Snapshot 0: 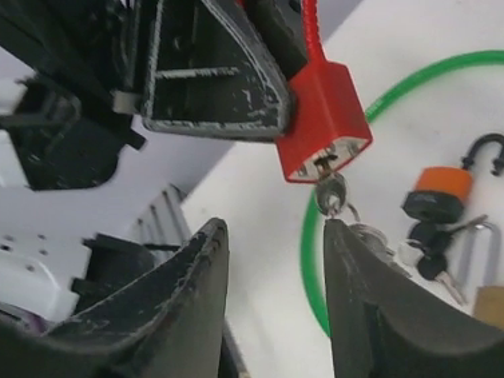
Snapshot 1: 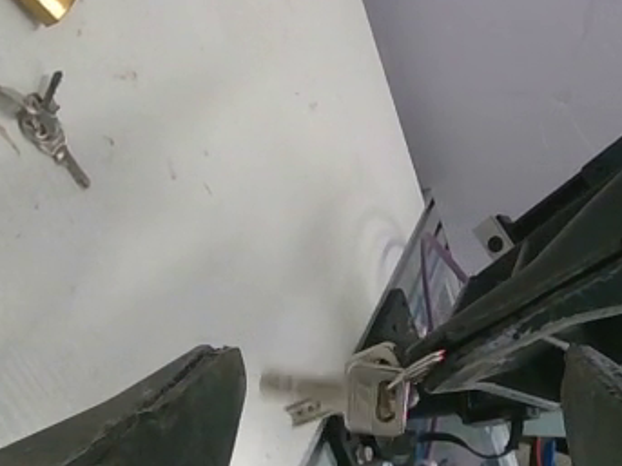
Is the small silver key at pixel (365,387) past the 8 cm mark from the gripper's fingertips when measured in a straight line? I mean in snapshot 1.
nope
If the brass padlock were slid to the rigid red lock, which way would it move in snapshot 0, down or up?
up
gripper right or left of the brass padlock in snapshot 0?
left
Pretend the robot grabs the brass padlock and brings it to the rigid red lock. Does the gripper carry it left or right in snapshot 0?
left
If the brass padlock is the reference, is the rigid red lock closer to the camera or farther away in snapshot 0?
closer
